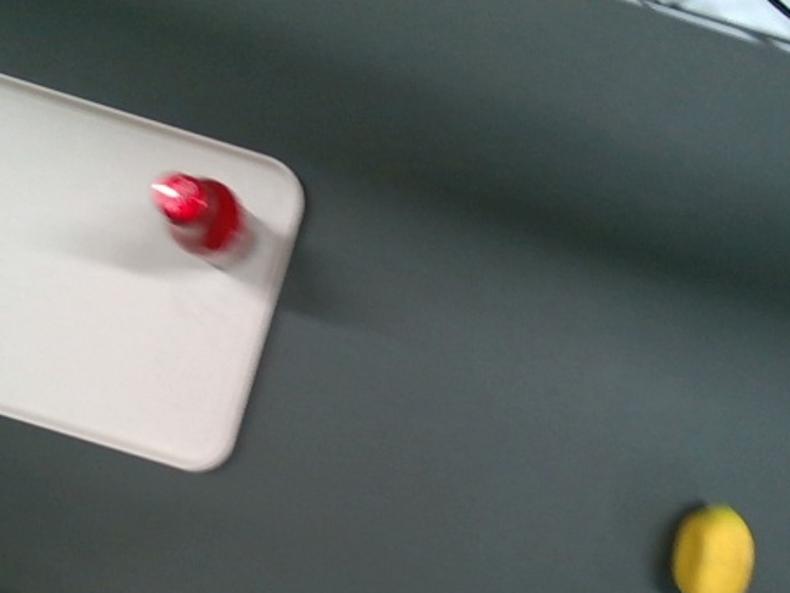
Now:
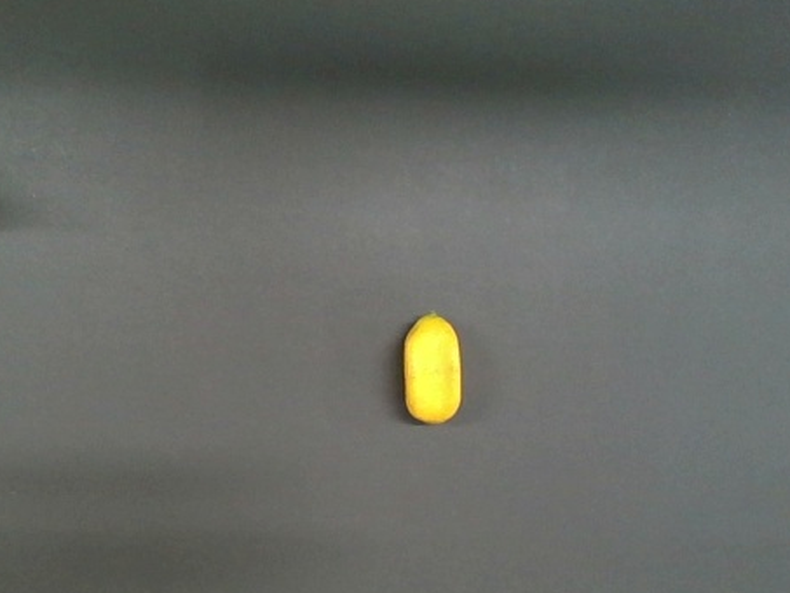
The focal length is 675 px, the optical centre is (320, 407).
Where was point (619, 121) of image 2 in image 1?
out of view
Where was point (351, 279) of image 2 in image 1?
[650, 452]
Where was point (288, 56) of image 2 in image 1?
[654, 241]
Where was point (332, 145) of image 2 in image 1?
[669, 329]
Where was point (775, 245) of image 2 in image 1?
out of view
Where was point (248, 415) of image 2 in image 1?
[519, 554]
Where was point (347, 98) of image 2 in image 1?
[695, 291]
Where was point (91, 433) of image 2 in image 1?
[366, 535]
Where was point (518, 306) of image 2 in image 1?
out of view
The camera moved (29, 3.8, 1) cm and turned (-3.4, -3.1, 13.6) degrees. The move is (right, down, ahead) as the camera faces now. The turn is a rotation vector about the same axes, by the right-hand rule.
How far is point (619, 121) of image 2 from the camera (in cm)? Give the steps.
In image 1: out of view, so can't triangulate
Estimated depth ≈ 53.2 cm
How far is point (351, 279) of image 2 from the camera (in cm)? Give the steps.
In image 1: (650, 452)
Lens distortion: small
Corrected for the turn = (650, 452) rotated by (3.4, 3.1, -13.6) degrees = (693, 327)
Disparity in x = 693 − 351 = 342 px
Pixels from centre = 693 − 320 = 373 px
Depth = (focal length × move right − pixels from centre × move ahead) / disparity = (675 × 29 − 373 × 1) / 342 = (19575 − 373) / 342 = 19202 / 342 = 56.1 cm
